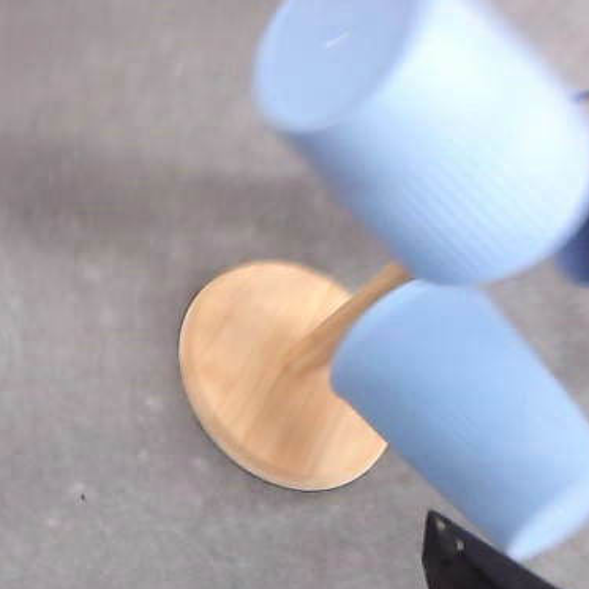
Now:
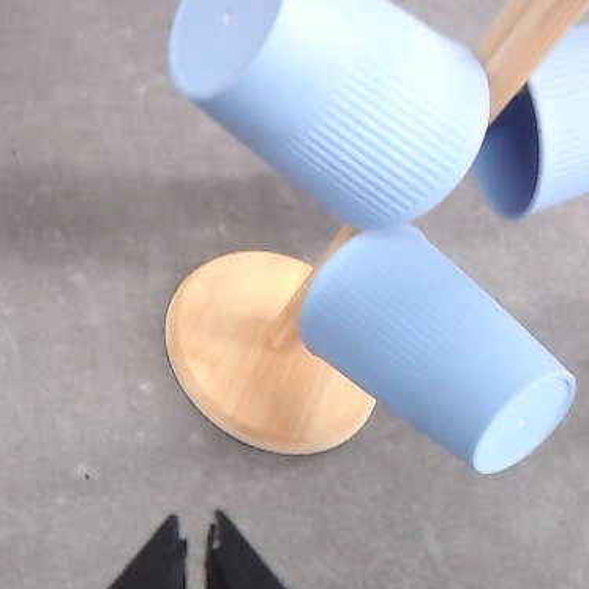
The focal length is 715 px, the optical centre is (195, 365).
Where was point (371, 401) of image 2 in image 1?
[383, 443]
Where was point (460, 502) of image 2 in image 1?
hidden
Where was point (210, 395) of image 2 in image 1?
[221, 419]
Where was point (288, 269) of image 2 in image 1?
[314, 288]
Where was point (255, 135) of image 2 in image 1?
[340, 181]
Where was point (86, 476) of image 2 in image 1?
[81, 496]
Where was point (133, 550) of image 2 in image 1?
[124, 582]
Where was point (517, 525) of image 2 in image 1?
hidden
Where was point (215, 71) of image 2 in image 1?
[312, 109]
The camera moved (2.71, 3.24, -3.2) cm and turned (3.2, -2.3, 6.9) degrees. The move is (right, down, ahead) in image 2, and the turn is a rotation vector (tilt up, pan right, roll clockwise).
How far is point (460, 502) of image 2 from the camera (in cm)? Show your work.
Match in image 1: hidden, so can't triangulate
Depth: about 47.2 cm
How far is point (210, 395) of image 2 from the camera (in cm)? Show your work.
Match in image 1: (221, 419)
Lens distortion: small
With the camera's turn undone = (221, 419) rotated by (-3.2, 2.3, -6.9) degrees = (259, 454)
Shift in y = 454 - 395 = 59 px
Pixels from centre = 454 - 365 = 89 px
Depth = (focal length * move down - pixels from centre * move ahead) / shift = (715 * 3.24 - 89 * (-3.2)) / 59 = (2316.6 - (-284.8)) / 59 = 2601.4 / 59 = 44.1 cm
